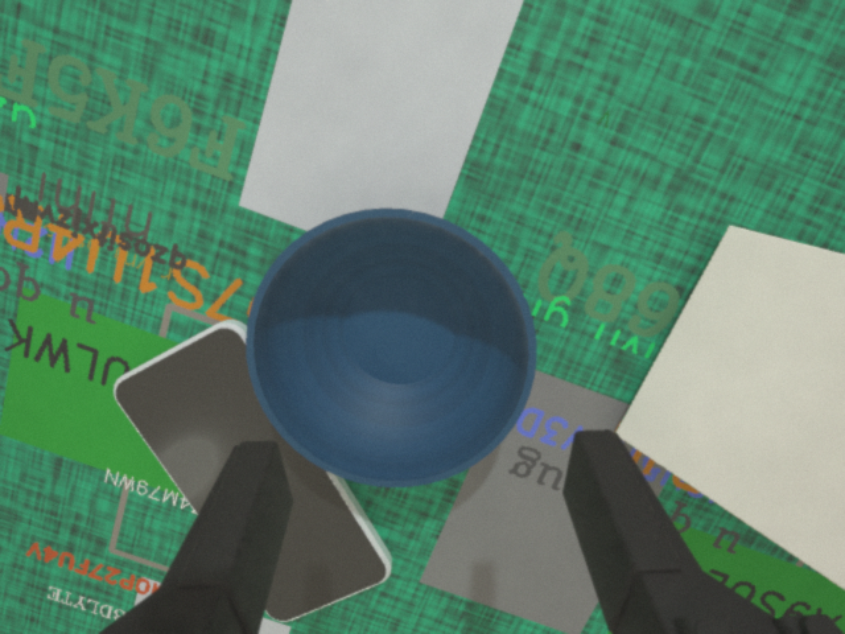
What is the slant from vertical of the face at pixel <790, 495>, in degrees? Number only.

41

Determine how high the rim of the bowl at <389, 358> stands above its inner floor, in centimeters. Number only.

3

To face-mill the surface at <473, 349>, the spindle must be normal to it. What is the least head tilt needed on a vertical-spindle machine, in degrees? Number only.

37

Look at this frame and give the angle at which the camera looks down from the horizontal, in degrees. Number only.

77

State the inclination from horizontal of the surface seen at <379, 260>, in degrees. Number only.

36

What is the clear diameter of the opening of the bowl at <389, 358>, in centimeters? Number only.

10

